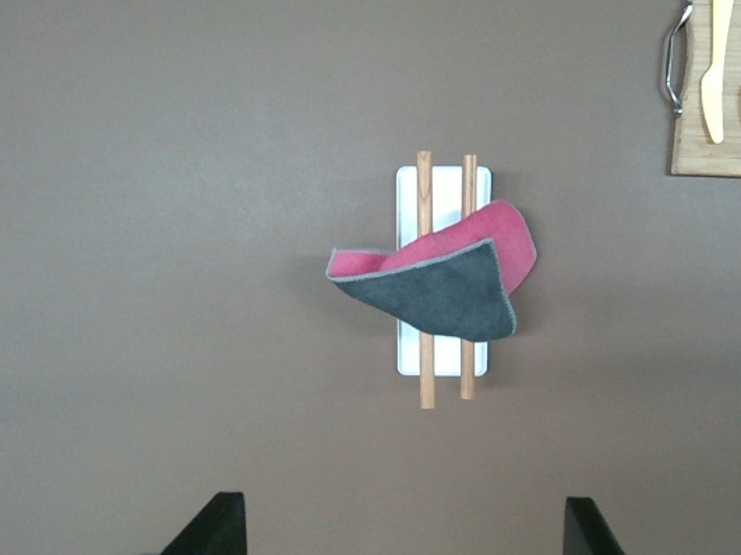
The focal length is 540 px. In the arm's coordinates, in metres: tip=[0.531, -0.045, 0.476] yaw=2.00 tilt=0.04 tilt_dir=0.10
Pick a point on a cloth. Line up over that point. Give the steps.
Cloth: at (437, 290)
Where the gripper would land: (438, 323)
Gap right in the image ~ 0.002 m
Gap up in the image ~ 0.047 m
Image right, in the arm's axes = (cos(yaw), sin(yaw)) = (cos(2.00), sin(2.00)) = (-0.416, 0.909)
Image up, in the arm's axes = (-sin(yaw), cos(yaw)) = (-0.909, -0.416)
Move = gap right * image right + gap up * image up = 0.002 * (-0.416, 0.909) + 0.047 * (-0.909, -0.416) = (-0.044, -0.018) m
Target = tip + move = (0.531, -0.045) + (-0.044, -0.018) = (0.487, -0.063) m
Distance to move = sqrt((-0.044)**2 + (-0.018)**2) = 0.048 m
Lined up already (within 0.02 m)? 0.048 >= 0.02, so no
